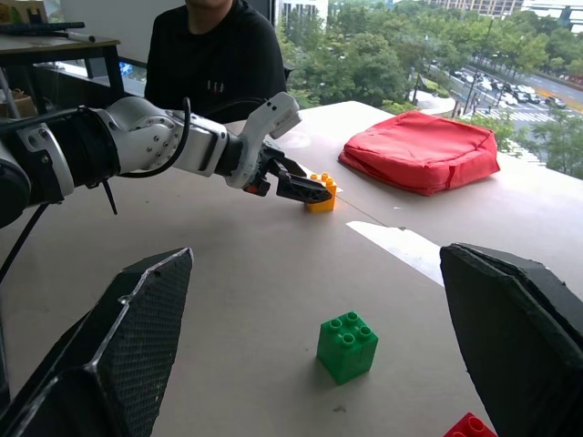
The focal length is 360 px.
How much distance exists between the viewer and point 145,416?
70 millimetres

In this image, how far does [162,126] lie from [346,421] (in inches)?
11.34

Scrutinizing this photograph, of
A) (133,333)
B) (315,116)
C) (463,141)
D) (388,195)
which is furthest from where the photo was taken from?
(315,116)

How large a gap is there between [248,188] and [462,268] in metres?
0.35

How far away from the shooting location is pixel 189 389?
25.2 centimetres

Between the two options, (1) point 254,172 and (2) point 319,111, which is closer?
(1) point 254,172

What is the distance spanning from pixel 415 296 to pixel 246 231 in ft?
0.65

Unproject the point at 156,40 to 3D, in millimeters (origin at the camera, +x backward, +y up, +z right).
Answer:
(-922, 466, -338)

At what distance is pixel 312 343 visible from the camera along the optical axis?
0.950 feet

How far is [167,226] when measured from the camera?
1.375 ft

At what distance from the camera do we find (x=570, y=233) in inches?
17.20

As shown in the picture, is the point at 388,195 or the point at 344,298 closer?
the point at 344,298

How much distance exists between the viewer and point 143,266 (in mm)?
81

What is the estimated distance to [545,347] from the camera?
0.06 m

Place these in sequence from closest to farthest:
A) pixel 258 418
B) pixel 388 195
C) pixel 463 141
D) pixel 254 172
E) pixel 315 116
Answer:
1. pixel 258 418
2. pixel 254 172
3. pixel 388 195
4. pixel 463 141
5. pixel 315 116

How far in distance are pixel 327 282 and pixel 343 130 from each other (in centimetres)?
45.4

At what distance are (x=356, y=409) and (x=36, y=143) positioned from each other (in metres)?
0.30

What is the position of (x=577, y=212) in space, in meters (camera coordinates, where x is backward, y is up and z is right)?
(-0.484, 0.009, 0.401)

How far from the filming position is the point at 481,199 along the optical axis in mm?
504

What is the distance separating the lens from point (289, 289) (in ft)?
1.11

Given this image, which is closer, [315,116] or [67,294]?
[67,294]

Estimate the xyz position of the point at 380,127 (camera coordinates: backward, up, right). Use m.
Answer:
(-0.682, 0.175, 0.180)

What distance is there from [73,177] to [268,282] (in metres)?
0.19
